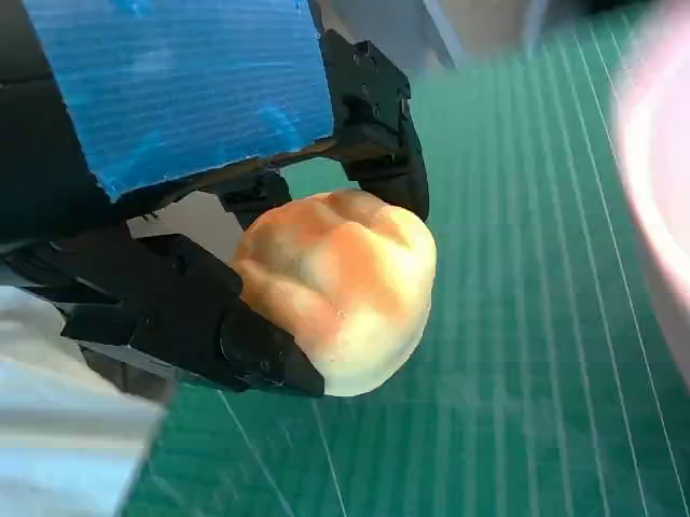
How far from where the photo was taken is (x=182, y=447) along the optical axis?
0.200 meters

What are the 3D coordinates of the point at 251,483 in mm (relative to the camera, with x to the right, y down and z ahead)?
(-39, 93, 177)

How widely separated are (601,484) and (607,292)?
0.263ft

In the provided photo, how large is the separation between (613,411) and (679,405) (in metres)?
0.020

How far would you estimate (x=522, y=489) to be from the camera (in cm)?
14.3

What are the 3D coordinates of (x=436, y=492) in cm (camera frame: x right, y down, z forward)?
(3.3, 8.4, 15.1)

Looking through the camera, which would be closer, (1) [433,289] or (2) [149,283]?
(2) [149,283]

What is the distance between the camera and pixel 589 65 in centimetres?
31.0

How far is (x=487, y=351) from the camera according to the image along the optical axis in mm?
182

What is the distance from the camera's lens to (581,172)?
23.7cm

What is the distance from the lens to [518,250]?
21.4 centimetres

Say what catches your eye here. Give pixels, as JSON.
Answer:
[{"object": "bread roll", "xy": [341, 285]}]

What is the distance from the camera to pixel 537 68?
33.0 centimetres

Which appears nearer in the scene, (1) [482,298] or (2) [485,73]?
(1) [482,298]

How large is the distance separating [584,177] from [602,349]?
0.111 m

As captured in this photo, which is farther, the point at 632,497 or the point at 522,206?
the point at 522,206

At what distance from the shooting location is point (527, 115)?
0.290 m

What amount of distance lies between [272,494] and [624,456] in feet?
0.427
